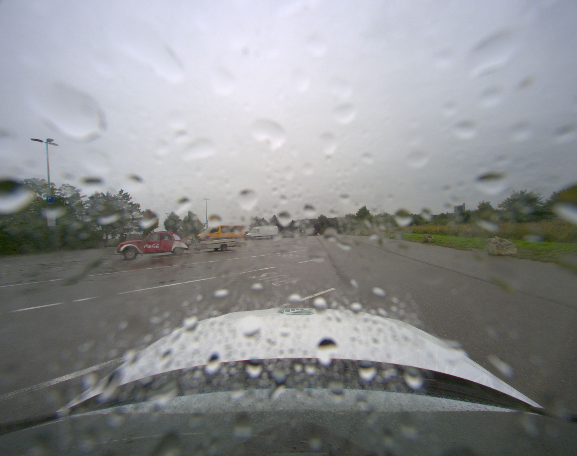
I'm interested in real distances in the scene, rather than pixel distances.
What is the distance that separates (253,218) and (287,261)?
131 ft

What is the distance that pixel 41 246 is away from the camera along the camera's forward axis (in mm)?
19222

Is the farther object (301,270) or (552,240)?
(552,240)

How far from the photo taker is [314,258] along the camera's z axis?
10022 millimetres

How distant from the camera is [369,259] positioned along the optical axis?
29.8ft

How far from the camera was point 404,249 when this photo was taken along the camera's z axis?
1162cm

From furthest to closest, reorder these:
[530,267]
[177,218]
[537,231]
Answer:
1. [177,218]
2. [537,231]
3. [530,267]

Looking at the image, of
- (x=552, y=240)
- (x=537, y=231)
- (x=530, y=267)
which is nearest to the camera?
(x=530, y=267)

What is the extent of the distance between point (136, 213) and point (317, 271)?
54954 mm

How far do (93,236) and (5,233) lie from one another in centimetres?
656

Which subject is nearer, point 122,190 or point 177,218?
point 177,218

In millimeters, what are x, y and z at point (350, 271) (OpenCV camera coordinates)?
(1891, 1437, 7092)

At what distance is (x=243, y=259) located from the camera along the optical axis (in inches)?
417

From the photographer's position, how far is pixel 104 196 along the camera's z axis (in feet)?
147

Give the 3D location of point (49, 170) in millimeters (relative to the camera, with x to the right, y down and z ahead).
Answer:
(-23280, -5279, 20704)

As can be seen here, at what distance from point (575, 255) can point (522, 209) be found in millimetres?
53717

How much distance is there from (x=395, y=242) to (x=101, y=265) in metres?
17.4

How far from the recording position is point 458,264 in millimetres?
7118

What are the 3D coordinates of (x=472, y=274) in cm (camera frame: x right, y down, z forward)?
(481, 126, 579)

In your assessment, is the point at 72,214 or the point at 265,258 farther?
the point at 72,214

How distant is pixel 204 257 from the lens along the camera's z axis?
11.7 m

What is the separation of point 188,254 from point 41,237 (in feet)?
55.4

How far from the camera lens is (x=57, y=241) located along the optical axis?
20.3 metres
